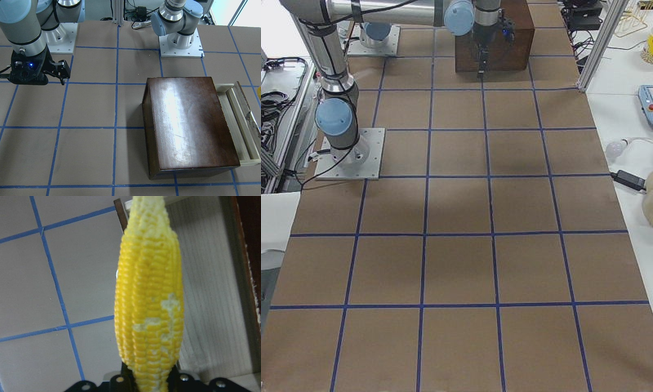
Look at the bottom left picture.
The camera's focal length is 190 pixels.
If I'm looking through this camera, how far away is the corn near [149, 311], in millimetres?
114

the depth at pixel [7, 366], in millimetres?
514

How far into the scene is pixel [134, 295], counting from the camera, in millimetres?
115

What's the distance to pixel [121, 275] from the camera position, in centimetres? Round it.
12

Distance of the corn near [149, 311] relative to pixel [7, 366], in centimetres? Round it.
56

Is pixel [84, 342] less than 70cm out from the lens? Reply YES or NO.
YES

